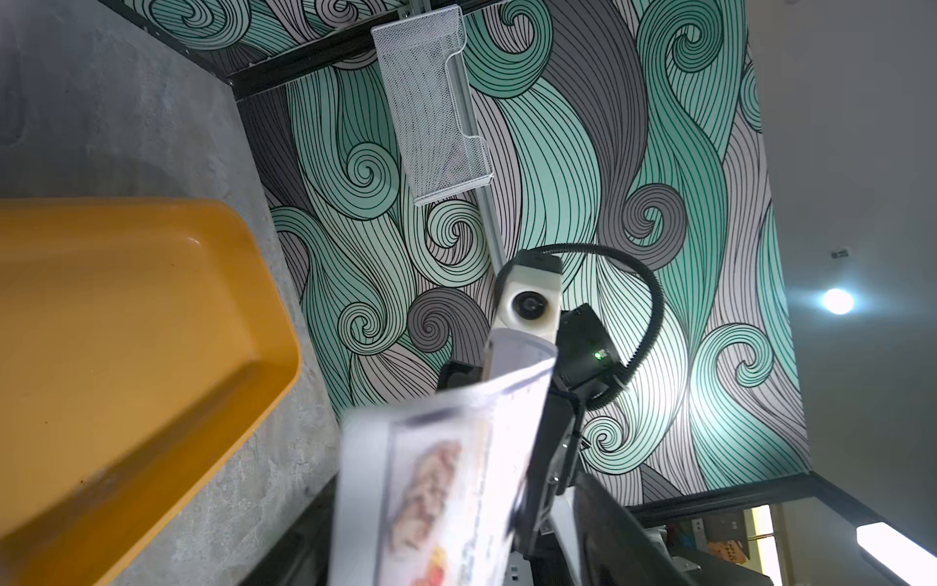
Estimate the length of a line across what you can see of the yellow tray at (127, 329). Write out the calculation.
Physical size ≈ 31.1 cm
Edges: (150, 198), (150, 540)
Size in pixels = 540 − 198 = 342 px
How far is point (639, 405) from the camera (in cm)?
71.4
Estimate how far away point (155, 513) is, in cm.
28.5
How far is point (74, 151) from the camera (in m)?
0.341
